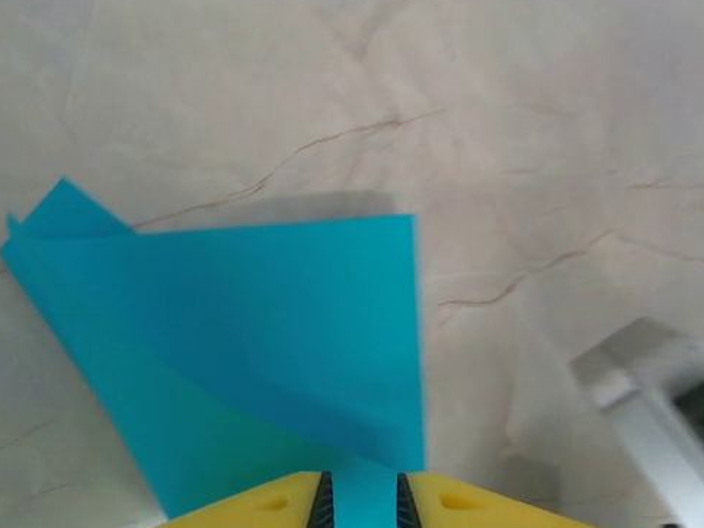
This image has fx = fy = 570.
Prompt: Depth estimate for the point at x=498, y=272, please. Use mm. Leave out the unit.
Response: 149

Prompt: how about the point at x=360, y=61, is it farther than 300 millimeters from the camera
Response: no

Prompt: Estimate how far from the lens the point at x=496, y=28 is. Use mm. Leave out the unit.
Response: 146

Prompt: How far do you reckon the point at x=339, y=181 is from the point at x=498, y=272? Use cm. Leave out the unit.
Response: 5.2

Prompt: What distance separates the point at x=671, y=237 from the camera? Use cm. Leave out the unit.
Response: 18.9

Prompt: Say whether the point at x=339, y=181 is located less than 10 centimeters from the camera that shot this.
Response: no

